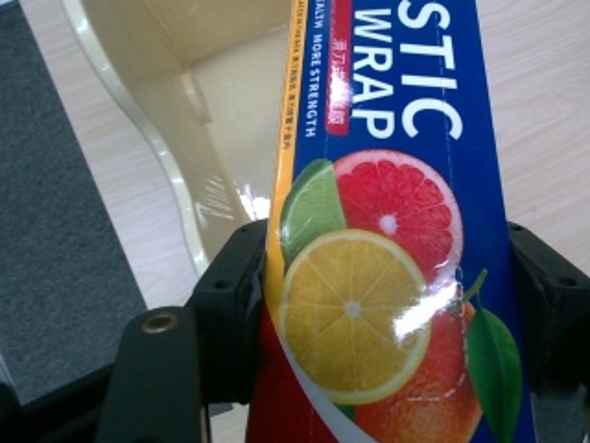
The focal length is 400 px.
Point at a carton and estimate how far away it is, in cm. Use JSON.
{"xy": [389, 355], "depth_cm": 7.9}
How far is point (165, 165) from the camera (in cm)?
26.5
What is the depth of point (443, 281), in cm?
8.4
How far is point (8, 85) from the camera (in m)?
1.06
